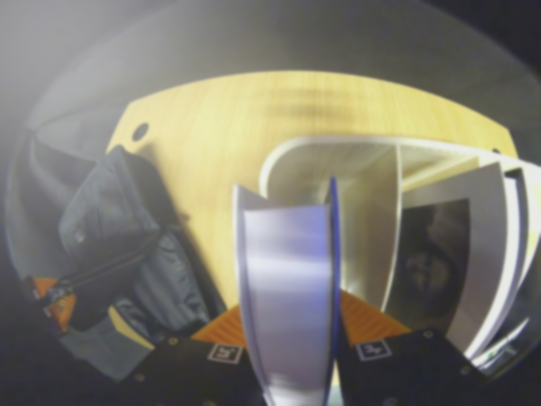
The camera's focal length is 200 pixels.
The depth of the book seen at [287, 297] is three inches.
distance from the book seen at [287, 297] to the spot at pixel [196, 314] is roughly eleven inches
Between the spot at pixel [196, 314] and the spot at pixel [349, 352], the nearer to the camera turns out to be the spot at pixel [349, 352].
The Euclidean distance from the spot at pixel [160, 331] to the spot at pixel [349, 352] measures sixteen inches.
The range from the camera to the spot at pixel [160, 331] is eleven inches.
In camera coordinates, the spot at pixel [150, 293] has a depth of twelve inches.
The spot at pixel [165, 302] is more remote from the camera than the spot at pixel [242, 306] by eight inches.
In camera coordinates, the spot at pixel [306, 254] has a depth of three inches.
